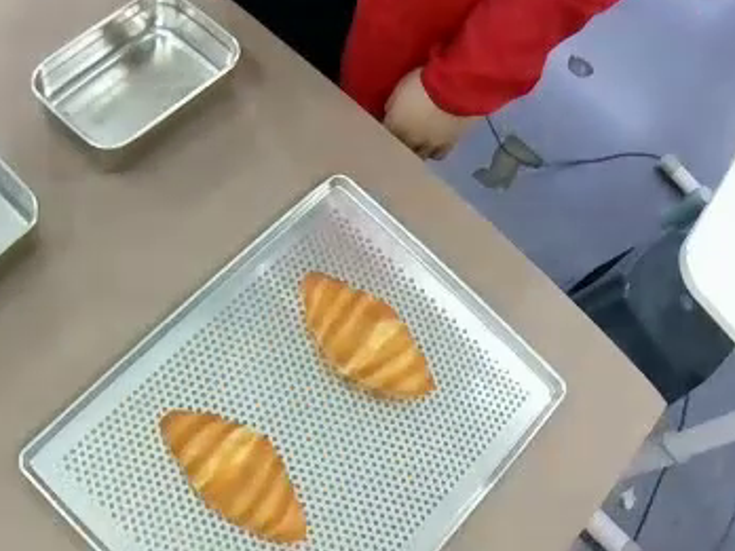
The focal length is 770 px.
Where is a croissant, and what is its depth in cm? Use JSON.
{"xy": [366, 345], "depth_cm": 63.6}
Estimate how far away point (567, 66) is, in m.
1.967
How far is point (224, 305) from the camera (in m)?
0.678
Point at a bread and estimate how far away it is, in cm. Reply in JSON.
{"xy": [235, 467], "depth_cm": 59.1}
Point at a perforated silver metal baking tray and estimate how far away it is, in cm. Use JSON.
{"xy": [389, 473], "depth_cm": 65.5}
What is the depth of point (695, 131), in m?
1.972
